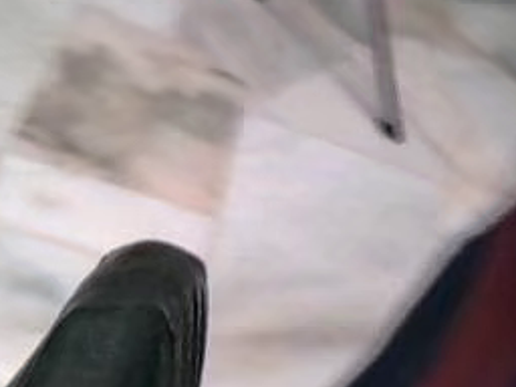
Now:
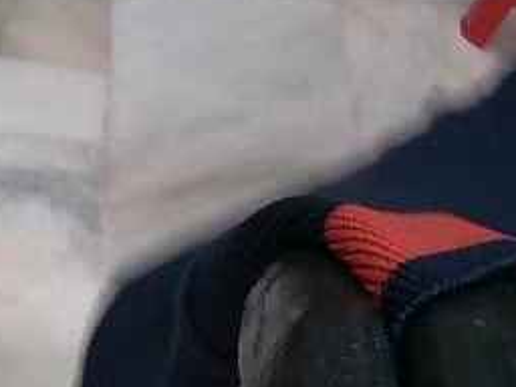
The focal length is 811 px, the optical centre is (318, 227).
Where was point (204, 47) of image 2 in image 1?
[309, 208]
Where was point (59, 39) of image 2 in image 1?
[178, 179]
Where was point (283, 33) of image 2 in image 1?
[386, 206]
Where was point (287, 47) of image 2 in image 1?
[387, 220]
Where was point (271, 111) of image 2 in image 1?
[361, 279]
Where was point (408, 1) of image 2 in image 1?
[511, 195]
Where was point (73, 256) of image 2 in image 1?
hidden
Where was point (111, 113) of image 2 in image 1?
[211, 255]
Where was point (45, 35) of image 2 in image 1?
[166, 174]
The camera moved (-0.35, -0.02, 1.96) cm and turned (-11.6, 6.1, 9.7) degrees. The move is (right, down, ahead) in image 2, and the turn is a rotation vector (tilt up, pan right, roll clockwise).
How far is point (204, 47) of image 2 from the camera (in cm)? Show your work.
In image 1: (309, 208)
Lens distortion: small
With the camera's turn undone = (309, 208) rotated by (11.6, -6.1, -9.7) degrees = (204, 50)
Shift in y = 50 − 47 = 3 px, too small to triangulate
Depth ≈ 107.5 cm
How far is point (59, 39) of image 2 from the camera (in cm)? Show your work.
In image 1: (178, 179)
Lens distortion: small
With the camera's turn undone = (178, 179) rotated by (11.6, -6.1, -9.7) degrees = (61, 41)
Shift in x = 61 − 59 = 2 px, too small to triangulate
Depth ≈ 104.6 cm
